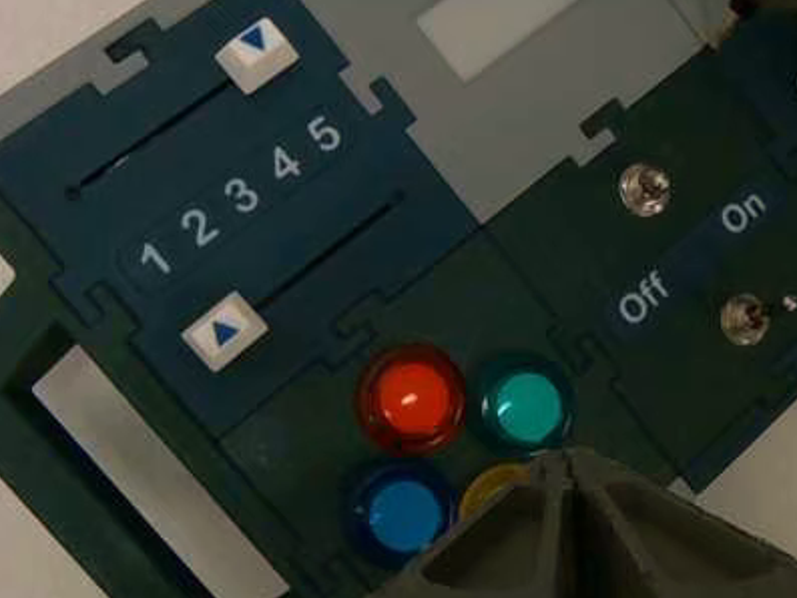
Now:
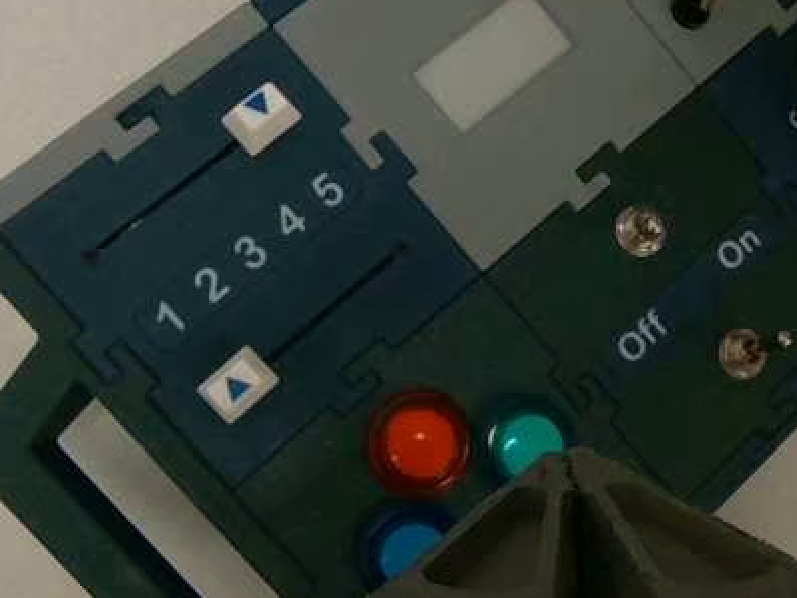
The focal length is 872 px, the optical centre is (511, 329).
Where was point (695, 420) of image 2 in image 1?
[695, 386]
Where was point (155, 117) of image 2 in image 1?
[146, 51]
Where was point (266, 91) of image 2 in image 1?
[262, 26]
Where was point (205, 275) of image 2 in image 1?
[193, 217]
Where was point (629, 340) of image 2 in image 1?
[630, 301]
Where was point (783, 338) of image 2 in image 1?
[789, 301]
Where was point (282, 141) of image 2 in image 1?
[278, 80]
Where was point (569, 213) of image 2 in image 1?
[571, 169]
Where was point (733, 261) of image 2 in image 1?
[738, 225]
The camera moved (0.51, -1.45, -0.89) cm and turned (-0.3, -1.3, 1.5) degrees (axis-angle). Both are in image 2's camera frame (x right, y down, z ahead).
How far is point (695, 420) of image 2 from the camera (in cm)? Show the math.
Match in image 1: (695, 386)
Lens distortion: small
Without the rotation = (695, 386) rotated by (0.3, 1.3, -1.5) degrees = (717, 377)
Shift in y = 377 - 420 = -43 px
Pixels from centre = 377 - 329 = 48 px
Depth = (focal length * move down - pixels from centre * move ahead) / shift = (872 * (-1.45) - 48 * (-0.89)) / (-43) = (-1264.4 - (-42.72)) / (-43) = -1221.68 / (-43) = 28.4 cm
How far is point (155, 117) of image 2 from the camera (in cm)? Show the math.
Match in image 1: (146, 51)
Lens distortion: small
Without the rotation = (146, 51) rotated by (0.3, 1.3, -1.5) degrees = (161, 58)
Shift in y = 58 - 117 = -59 px
Pixels from centre = 58 - 329 = -271 px
Depth = (focal length * move down - pixels from centre * move ahead) / shift = (872 * (-1.45) - (-271) * (-0.89)) / (-59) = (-1264.4 - 241.19) / (-59) = -1505.59 / (-59) = 25.5 cm
